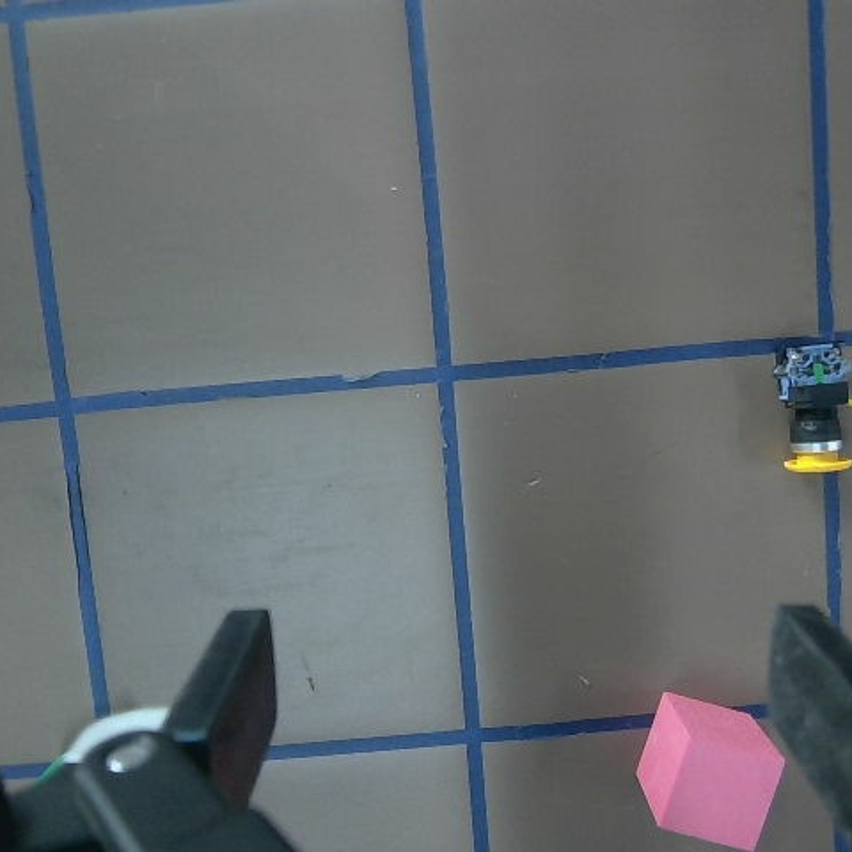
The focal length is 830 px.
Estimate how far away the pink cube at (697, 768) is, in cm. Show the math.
True span ~ 8.1 cm
Opposite edges: (643, 752), (774, 791)
Span in pixels = sqrt((774 - 643)**2 + (791 - 752)**2) = 137 px
Depth = focal length * true span / span in pixels = 830 * 8.1 / 137 = 49.1 cm
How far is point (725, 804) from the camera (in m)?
0.477
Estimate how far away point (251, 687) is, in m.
0.130
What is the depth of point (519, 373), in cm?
51.6
